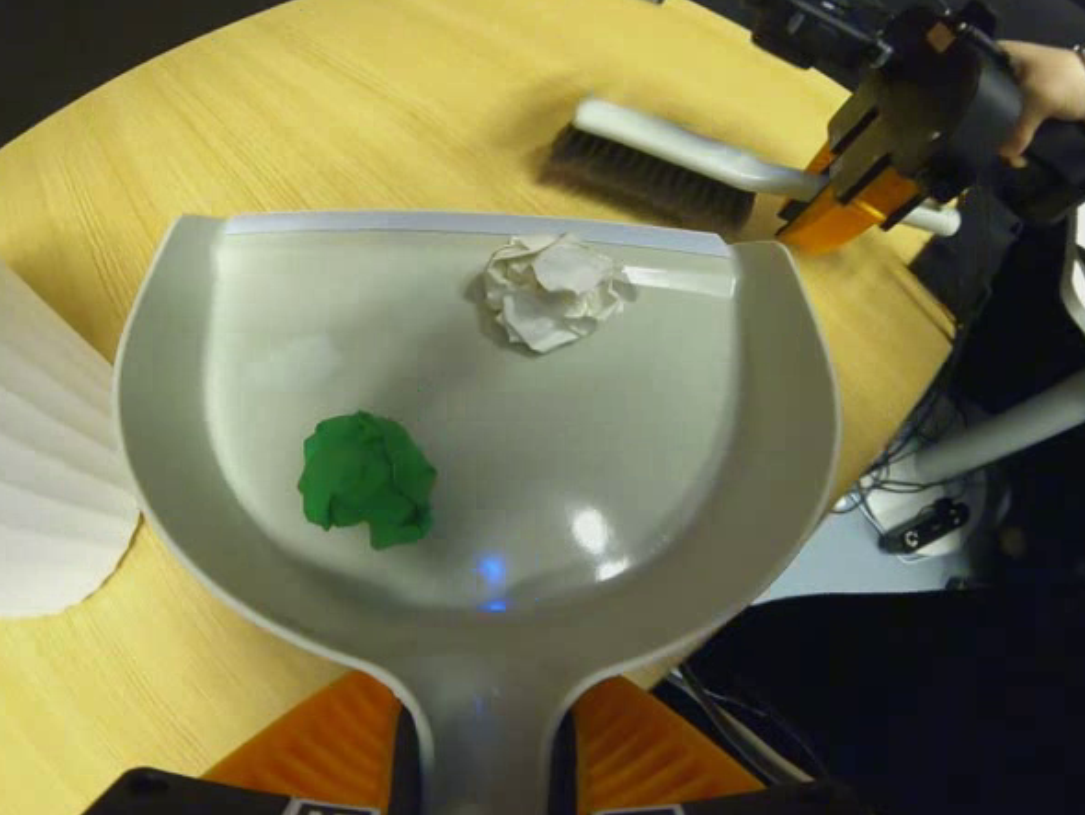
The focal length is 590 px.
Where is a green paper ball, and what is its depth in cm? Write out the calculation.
Position in the image: (368, 477)
Endpoints: (301, 473), (432, 487)
Size in pixels = sqrt((432 - 301)^2 + (487 - 473)^2) = 132 px
Real size ≈ 3.6 cm
Distance = focal length * real size / size in pixels = 590 * 3.6 / 132 = 16.1 cm
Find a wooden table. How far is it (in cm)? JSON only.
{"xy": [330, 113], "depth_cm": 34.4}
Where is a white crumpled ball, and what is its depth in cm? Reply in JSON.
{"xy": [552, 291], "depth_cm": 16.3}
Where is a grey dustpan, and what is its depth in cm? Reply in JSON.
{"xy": [697, 481], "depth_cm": 15.6}
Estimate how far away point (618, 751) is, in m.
0.088
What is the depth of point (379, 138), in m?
0.337
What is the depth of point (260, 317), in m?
0.175
